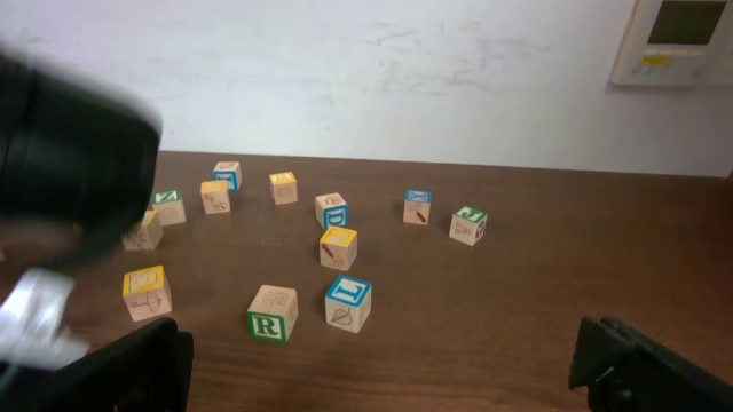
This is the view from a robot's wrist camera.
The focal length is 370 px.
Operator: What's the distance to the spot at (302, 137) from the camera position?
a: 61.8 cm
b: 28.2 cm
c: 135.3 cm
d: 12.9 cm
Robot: a
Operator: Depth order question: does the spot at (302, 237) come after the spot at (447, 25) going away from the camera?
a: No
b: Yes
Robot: a
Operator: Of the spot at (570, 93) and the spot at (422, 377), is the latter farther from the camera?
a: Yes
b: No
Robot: b
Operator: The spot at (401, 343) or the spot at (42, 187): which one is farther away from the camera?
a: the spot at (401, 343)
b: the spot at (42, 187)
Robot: a
